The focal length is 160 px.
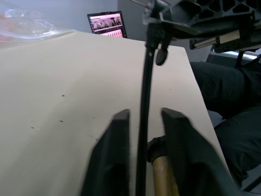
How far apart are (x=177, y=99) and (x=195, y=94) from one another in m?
0.048

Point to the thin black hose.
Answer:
(143, 118)

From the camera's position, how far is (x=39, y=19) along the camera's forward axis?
51.7cm

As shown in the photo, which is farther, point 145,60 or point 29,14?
point 29,14

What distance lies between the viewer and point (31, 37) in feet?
1.422

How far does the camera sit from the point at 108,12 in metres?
0.856

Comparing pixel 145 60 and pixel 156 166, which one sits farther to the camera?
pixel 156 166

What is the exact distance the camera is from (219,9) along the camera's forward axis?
88 mm

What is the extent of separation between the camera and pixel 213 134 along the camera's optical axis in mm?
215

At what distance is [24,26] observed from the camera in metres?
0.459

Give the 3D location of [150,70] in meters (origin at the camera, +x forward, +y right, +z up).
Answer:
(0.089, 0.011, 0.015)

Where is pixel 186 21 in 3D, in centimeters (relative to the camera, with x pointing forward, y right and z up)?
(8.8, 3.1, 4.3)

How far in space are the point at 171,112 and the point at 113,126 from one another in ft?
0.116

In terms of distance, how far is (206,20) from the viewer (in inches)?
3.49

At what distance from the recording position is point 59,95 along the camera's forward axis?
24.7cm

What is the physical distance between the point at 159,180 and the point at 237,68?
90.3cm

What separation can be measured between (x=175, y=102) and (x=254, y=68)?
0.771m

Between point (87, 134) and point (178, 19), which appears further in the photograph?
point (87, 134)
